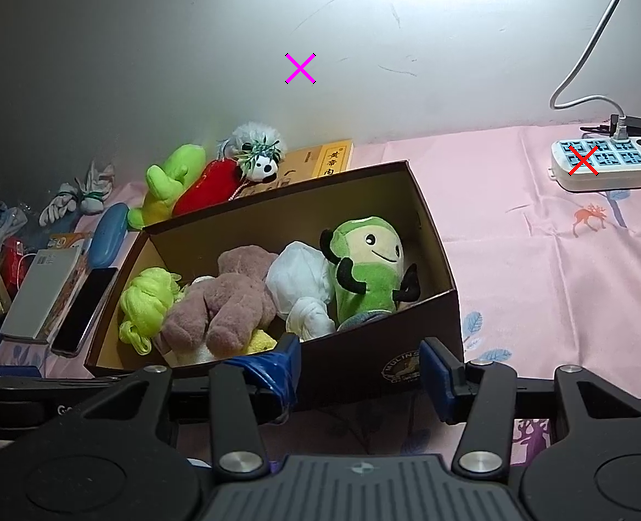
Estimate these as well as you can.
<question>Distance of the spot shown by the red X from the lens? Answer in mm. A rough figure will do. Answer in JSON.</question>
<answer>{"result_mm": 453}</answer>
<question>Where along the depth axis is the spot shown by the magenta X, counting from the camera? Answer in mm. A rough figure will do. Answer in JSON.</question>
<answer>{"result_mm": 634}</answer>
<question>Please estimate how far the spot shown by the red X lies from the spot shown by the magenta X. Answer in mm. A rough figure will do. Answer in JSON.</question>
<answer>{"result_mm": 468}</answer>
